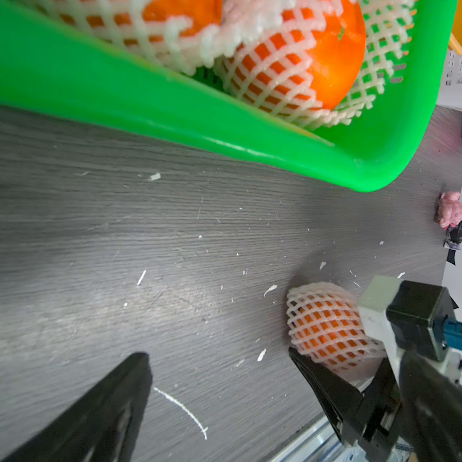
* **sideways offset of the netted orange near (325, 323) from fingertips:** 5.0 cm to the right
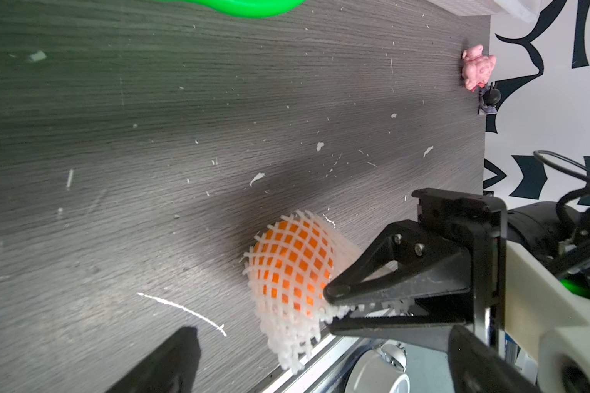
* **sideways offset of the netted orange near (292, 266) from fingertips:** 1.7 cm to the left
